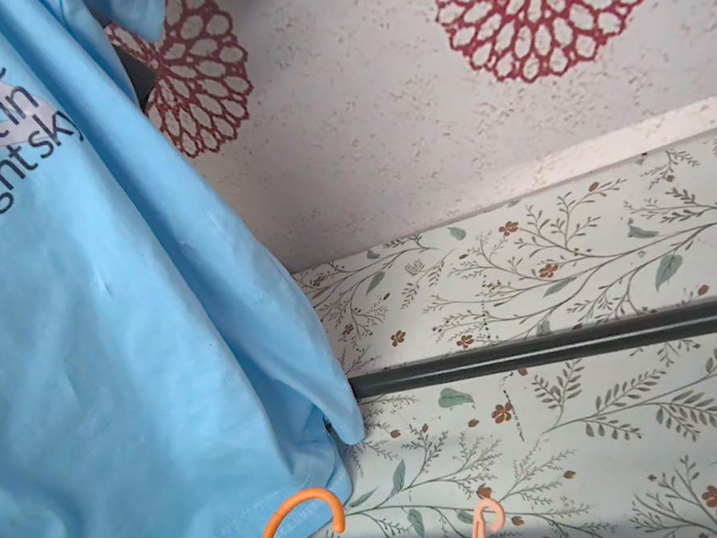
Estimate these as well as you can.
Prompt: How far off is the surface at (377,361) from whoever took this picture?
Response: about 522 mm

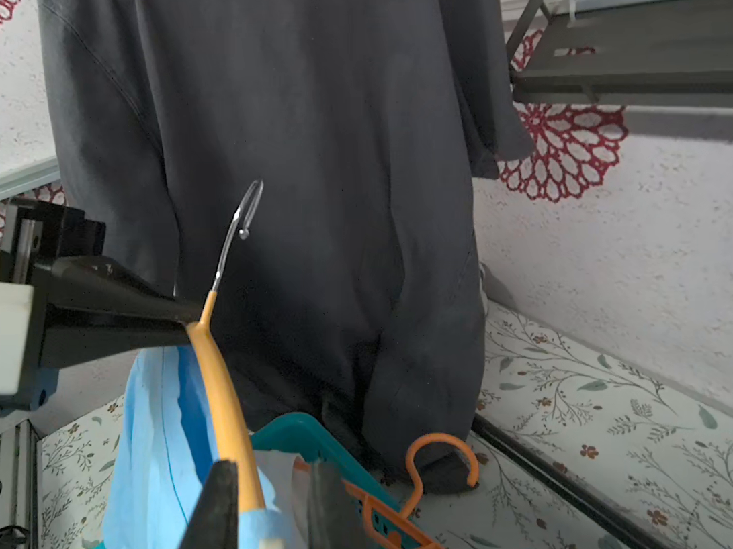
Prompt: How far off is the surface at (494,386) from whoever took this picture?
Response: about 642 mm

